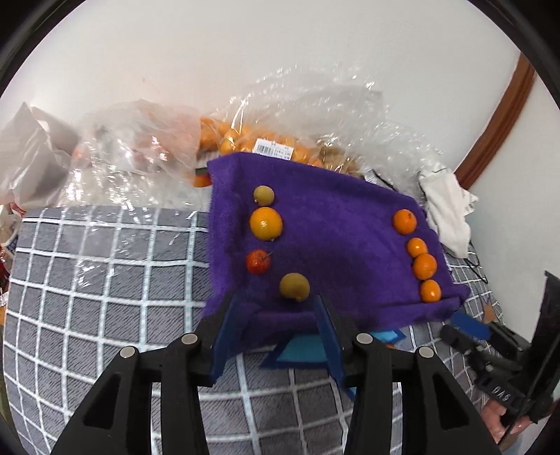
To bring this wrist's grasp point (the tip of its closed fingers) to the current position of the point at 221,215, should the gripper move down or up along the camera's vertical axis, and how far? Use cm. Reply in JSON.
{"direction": "up", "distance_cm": 6.0}

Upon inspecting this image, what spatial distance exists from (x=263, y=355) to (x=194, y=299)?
7.6cm

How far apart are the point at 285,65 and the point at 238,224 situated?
0.287m

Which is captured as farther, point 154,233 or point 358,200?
point 358,200

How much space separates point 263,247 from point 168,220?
0.345 ft

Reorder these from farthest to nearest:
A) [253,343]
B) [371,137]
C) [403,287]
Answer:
1. [371,137]
2. [403,287]
3. [253,343]

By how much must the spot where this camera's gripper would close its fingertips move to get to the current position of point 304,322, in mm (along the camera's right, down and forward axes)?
(22, 27, 27)

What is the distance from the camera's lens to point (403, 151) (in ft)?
1.210

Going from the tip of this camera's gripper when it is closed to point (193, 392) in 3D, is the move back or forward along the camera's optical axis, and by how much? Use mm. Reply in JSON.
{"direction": "back", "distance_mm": 79}

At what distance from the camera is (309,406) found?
0.146 metres

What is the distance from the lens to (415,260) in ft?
0.876

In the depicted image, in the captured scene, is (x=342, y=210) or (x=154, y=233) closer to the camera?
(x=154, y=233)

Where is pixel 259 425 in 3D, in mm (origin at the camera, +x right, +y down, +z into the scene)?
(-14, 147, 127)

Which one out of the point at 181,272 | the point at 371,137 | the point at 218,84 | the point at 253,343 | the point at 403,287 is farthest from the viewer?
the point at 371,137

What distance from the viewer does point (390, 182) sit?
346 millimetres

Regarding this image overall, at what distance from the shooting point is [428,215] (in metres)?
0.374

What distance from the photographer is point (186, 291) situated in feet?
0.568

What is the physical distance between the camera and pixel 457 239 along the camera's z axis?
31.1cm

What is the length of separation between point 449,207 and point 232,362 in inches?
18.05

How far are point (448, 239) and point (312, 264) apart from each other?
31.5 cm

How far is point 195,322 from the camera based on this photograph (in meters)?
0.160

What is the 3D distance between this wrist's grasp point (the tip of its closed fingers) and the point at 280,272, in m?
0.082

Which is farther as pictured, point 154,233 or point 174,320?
point 154,233

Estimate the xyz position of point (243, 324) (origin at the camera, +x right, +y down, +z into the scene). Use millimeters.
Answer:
(-22, 56, 139)

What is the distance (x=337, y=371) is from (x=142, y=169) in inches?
9.97

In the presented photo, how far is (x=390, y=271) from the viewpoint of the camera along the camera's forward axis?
0.851ft

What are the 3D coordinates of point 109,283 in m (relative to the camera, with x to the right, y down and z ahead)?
(-0.157, 0.038, 0.154)
